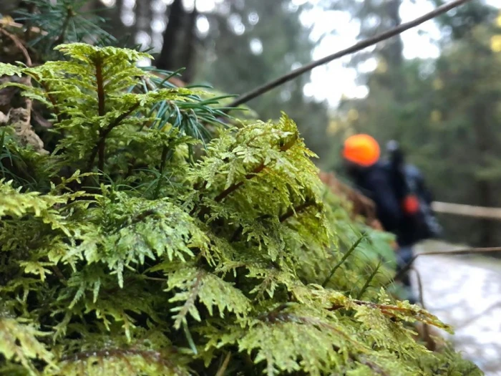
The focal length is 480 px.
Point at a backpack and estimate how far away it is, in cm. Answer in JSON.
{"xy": [413, 202], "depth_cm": 302.9}
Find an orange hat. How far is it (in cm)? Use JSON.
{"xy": [361, 150], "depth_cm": 317.5}
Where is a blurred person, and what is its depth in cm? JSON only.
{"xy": [392, 195], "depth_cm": 305.8}
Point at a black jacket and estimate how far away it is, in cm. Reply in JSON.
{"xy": [381, 194], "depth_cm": 305.2}
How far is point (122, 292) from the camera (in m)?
1.233
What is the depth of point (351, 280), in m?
1.438
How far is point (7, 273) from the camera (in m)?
1.229
